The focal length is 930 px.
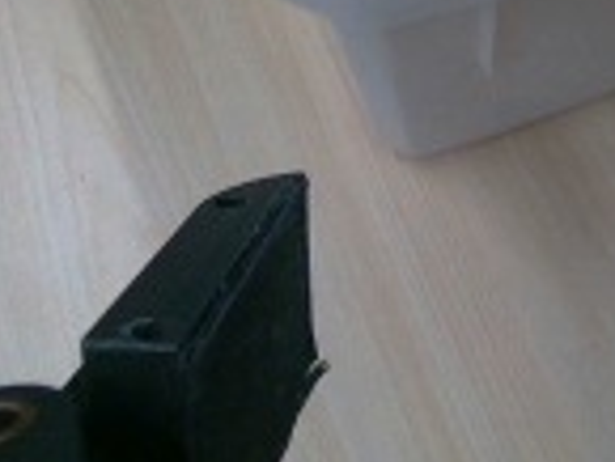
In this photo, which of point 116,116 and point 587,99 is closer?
point 587,99

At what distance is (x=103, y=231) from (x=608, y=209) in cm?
15.0

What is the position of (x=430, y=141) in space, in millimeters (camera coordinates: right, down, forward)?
(35, -25, 259)

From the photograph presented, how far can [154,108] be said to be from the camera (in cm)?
29.6

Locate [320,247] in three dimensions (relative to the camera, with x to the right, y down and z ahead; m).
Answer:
(0.005, 0.005, 0.276)

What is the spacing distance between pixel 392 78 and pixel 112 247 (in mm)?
115

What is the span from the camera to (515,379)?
25.8cm

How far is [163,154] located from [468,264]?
9.9 centimetres

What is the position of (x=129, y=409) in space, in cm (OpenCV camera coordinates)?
(-1.3, 1.3, 7.3)

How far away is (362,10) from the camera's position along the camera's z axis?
15.5 cm

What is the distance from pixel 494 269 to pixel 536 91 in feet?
0.18

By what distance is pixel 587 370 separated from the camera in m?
0.26

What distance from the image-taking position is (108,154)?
0.966 feet

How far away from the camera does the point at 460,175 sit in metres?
0.27

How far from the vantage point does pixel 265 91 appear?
292 millimetres

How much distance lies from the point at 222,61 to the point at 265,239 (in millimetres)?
215

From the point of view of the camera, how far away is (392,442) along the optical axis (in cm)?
25.9

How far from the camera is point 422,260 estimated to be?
27.0cm

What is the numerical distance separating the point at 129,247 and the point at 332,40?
0.09 m
